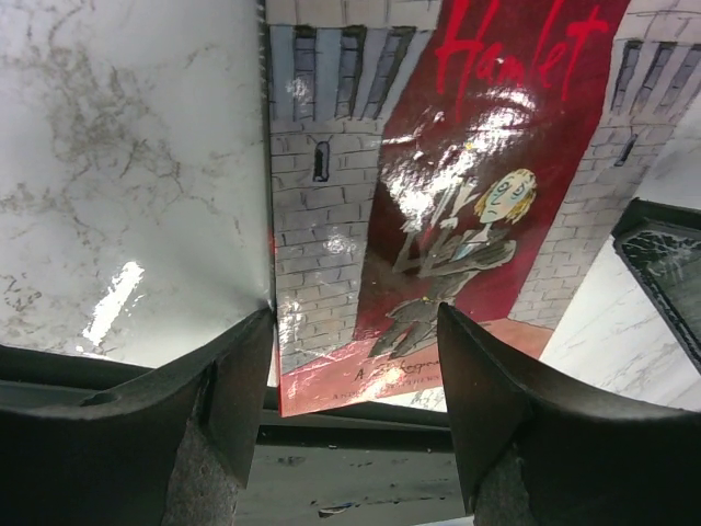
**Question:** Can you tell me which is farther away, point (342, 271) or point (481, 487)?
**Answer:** Point (342, 271)

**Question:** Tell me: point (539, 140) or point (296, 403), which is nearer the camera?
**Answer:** Point (539, 140)

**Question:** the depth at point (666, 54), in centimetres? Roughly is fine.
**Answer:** About 13 cm

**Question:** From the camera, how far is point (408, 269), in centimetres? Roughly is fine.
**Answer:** About 15 cm

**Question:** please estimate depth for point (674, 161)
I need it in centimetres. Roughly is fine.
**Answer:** About 17 cm

